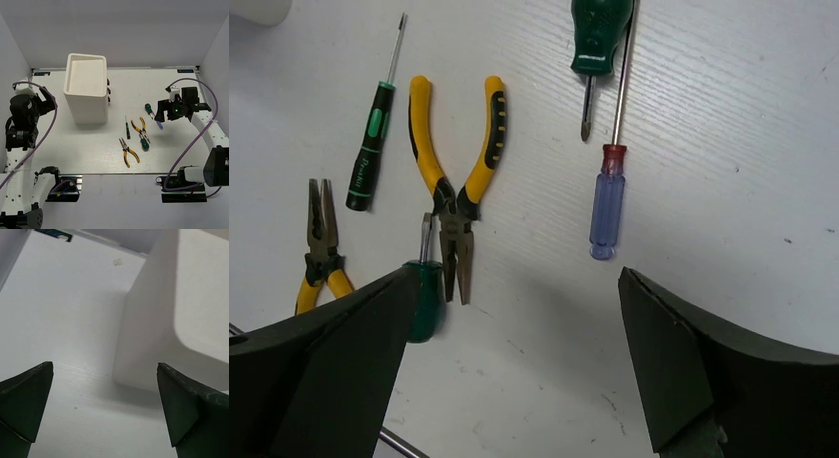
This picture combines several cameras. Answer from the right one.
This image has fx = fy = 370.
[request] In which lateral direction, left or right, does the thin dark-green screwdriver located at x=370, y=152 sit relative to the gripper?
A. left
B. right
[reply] A
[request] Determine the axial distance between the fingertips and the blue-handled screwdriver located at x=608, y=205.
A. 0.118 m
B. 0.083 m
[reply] B
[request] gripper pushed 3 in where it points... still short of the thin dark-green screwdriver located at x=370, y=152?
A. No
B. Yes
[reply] B
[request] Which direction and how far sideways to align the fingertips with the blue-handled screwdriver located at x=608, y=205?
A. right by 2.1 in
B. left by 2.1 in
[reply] A
